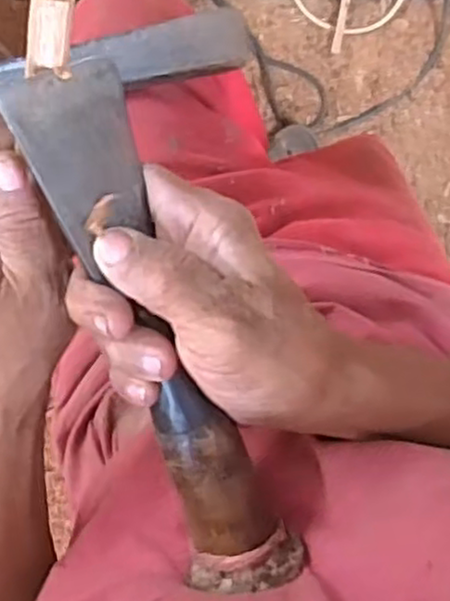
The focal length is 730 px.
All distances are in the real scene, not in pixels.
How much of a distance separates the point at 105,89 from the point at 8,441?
0.177 meters

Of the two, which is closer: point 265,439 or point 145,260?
point 145,260

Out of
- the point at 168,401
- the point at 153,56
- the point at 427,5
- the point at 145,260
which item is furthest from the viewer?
the point at 427,5

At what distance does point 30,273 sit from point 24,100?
7.3 cm

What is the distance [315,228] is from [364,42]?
0.841 meters

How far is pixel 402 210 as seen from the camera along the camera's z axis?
68.0cm

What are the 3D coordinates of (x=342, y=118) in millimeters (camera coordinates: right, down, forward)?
(206, -324, 1331)

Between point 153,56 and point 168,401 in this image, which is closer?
point 168,401

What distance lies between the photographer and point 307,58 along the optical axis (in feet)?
4.271

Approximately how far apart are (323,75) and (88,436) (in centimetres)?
96.0

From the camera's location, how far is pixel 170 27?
530 mm

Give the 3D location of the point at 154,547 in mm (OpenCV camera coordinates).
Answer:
(-37, 127, 377)

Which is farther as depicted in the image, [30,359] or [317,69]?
[317,69]

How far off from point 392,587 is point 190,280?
13.7 centimetres

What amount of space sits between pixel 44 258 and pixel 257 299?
9.4 cm

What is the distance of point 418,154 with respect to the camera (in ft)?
4.391

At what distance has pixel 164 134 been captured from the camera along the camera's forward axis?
22.43 inches

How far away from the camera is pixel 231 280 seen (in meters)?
0.290

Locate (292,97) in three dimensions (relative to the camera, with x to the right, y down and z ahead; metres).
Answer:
(0.117, -0.358, 1.312)

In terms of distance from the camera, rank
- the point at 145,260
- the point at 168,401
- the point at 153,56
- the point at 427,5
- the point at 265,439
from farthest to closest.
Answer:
the point at 427,5
the point at 153,56
the point at 265,439
the point at 168,401
the point at 145,260

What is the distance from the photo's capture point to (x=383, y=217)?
25.53 inches

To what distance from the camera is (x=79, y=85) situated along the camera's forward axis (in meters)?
0.289

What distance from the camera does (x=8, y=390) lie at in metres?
0.335
